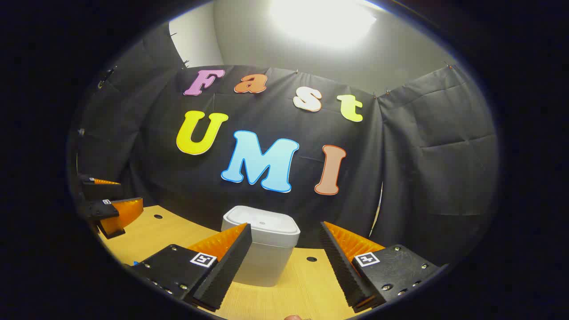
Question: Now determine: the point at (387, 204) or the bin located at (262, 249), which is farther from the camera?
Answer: the point at (387, 204)

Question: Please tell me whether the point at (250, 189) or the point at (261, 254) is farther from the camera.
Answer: the point at (250, 189)

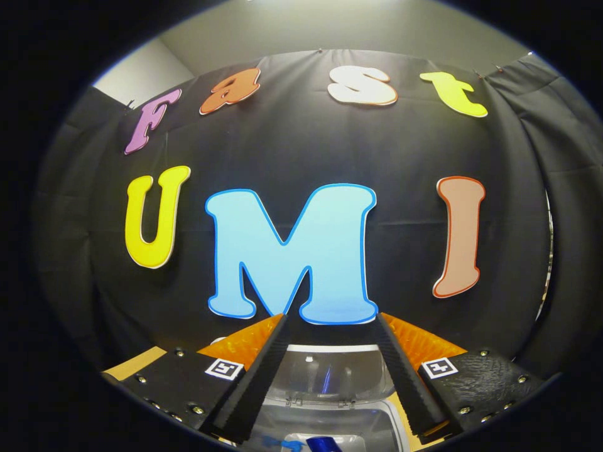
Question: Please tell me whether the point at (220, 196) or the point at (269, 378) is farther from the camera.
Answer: the point at (220, 196)

